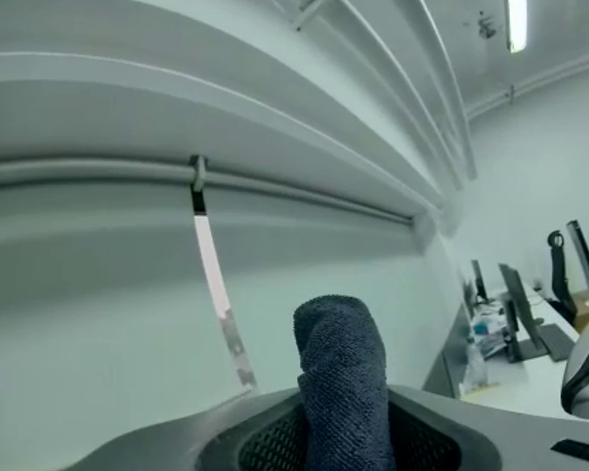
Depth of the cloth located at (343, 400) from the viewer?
2.3 inches.
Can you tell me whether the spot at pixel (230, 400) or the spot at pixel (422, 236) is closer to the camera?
The spot at pixel (230, 400).
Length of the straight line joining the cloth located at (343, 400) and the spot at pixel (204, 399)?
18.7 inches.
